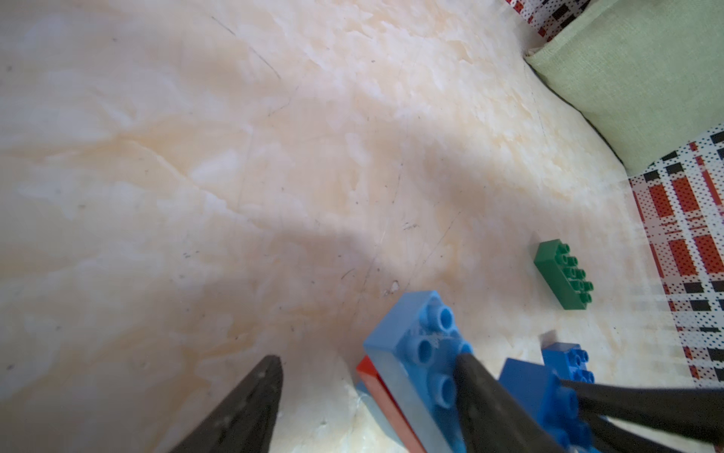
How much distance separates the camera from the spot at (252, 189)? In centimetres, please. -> It's 13.7 centimeters away.
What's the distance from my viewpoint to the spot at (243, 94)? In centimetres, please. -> About 14.8 centimeters.
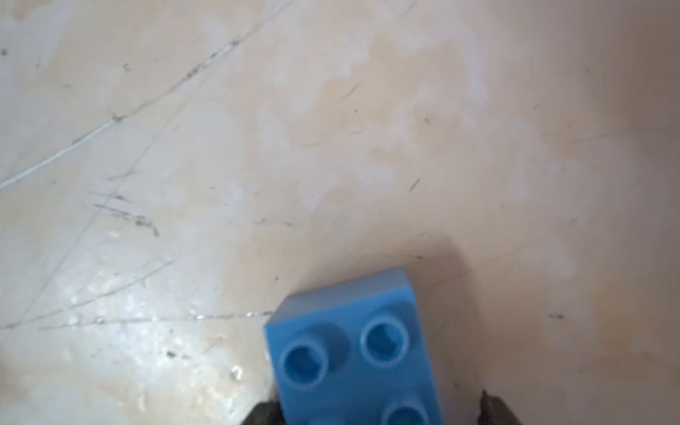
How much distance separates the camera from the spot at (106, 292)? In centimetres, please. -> It's 10.3 centimeters away.
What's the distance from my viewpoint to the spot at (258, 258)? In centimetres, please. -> About 10.0 centimeters.
